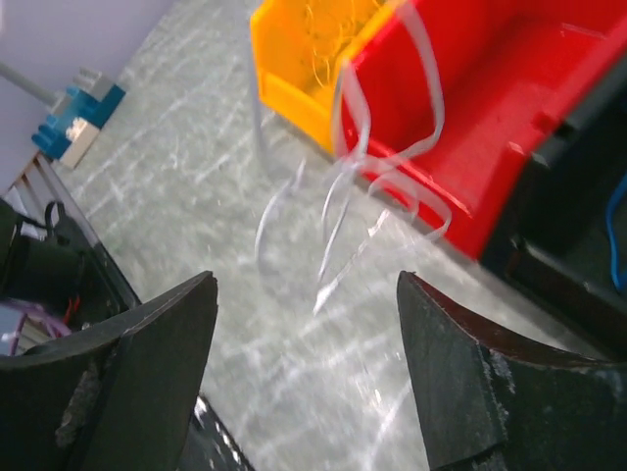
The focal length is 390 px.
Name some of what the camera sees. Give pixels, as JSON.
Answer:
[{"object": "yellow cable", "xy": [328, 40]}, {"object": "yellow bin", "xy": [295, 82]}, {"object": "blurred white cable", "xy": [343, 196]}]

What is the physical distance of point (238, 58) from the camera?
1.410 ft

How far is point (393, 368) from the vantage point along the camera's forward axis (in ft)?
0.752

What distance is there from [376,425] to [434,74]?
0.230m

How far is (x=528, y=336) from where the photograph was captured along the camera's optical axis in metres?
0.203

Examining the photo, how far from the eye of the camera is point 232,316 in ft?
0.984

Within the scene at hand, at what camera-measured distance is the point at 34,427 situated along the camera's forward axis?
5.8 cm

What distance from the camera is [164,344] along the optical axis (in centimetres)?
9.9

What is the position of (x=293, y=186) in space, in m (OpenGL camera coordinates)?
(-0.023, 0.039, -0.320)

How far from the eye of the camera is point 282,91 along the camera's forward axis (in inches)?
11.93

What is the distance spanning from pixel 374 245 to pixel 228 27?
1.180 ft

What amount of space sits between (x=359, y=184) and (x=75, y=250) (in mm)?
317

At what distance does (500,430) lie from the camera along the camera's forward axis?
0.065m

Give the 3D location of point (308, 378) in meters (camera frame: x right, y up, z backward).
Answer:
(-0.009, -0.095, -0.252)

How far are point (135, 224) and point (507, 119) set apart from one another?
36.0 cm

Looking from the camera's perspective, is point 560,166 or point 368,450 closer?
point 560,166

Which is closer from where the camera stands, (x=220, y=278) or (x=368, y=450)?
(x=368, y=450)

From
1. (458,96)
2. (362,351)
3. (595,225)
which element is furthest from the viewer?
(458,96)
